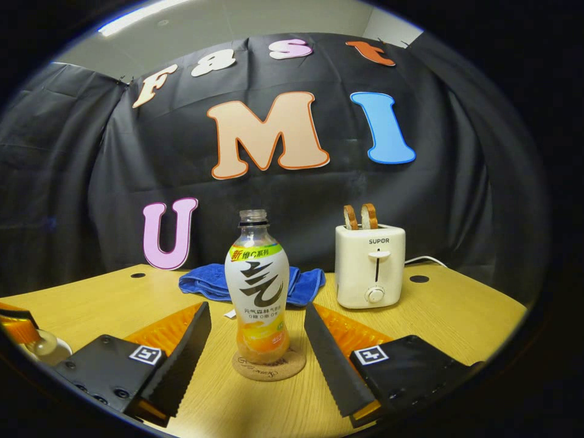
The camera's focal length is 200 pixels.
Okay, the spot at pixel (x=340, y=195) versus the coaster at (x=269, y=370): which one's closer to the camera?
Answer: The coaster at (x=269, y=370).
Okay, the spot at pixel (x=252, y=195) versus the bottle at (x=257, y=286): which one's closer to the camera?
Answer: The bottle at (x=257, y=286).
Okay, the spot at pixel (x=218, y=294) versus the spot at pixel (x=359, y=103): which one's closer to the camera?
Answer: The spot at pixel (x=218, y=294).
Okay, the spot at pixel (x=200, y=90) versus the spot at pixel (x=205, y=350): which one's closer to the camera?
Answer: The spot at pixel (x=205, y=350).
